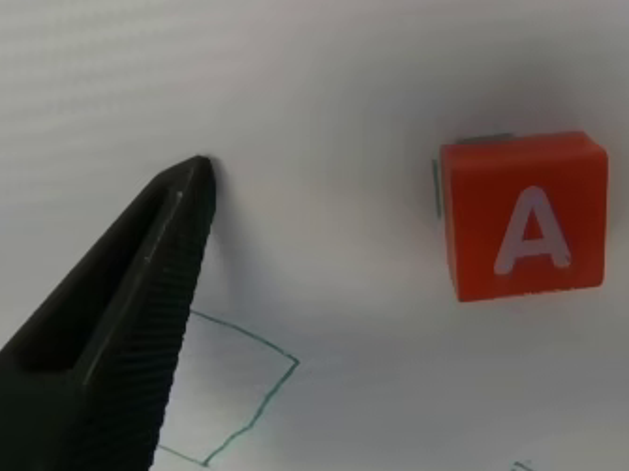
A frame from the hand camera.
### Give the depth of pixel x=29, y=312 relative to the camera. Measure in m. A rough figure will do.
Approx. 0.14 meters

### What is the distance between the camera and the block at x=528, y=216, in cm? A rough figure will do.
Approx. 11 centimeters

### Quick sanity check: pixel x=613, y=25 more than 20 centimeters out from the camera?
No

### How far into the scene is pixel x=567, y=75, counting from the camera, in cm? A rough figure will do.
Approx. 11 centimeters

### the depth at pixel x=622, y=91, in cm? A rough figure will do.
Approx. 11 centimeters

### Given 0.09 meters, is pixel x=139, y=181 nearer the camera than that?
No

